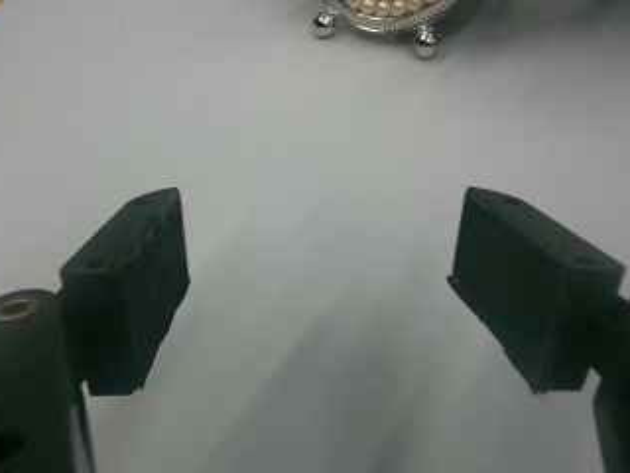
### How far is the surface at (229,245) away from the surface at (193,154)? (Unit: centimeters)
5.5 centimeters.

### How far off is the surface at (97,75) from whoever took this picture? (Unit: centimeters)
23.7 centimeters.

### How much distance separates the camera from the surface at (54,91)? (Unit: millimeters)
232 millimeters.

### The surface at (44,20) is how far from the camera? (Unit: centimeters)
29.1 centimeters.

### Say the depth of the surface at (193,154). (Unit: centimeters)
18.7 centimeters.

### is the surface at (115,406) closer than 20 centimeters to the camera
Yes.

